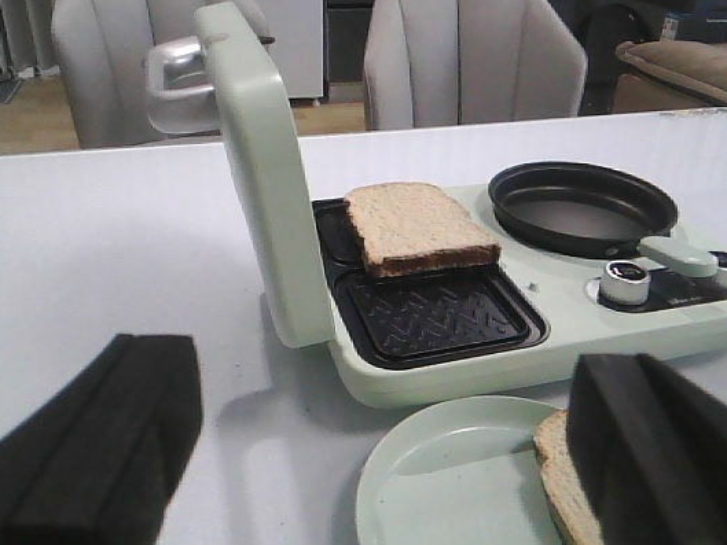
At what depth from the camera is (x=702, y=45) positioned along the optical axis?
68.76 inches

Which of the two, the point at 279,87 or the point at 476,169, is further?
the point at 476,169

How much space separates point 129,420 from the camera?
9.0cm

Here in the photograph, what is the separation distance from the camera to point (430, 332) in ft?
1.531

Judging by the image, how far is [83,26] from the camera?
4.775 feet

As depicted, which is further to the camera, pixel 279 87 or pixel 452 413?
pixel 452 413

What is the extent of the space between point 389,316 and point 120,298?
249 mm

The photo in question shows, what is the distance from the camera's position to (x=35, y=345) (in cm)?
53.4

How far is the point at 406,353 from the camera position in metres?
0.444

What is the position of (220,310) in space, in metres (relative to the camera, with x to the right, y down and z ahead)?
(-0.119, 0.032, 0.574)

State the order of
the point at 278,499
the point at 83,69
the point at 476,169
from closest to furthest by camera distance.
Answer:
the point at 278,499 < the point at 476,169 < the point at 83,69

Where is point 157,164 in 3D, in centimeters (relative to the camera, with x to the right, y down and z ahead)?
(-25.2, -13.3, 83.5)

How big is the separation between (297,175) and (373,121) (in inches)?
40.47

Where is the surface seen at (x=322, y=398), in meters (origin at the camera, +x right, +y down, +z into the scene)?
(-0.029, 0.088, 0.483)

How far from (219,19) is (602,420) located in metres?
0.418

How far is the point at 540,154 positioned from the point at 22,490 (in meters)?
0.888

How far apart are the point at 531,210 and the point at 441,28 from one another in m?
0.893

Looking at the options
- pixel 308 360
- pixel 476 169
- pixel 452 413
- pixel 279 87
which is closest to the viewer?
pixel 279 87

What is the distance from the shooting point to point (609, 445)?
3.71 inches

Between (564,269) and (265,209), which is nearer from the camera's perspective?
(265,209)

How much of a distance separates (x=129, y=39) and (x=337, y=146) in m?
0.905

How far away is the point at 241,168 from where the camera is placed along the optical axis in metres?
0.333

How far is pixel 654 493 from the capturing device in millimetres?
80
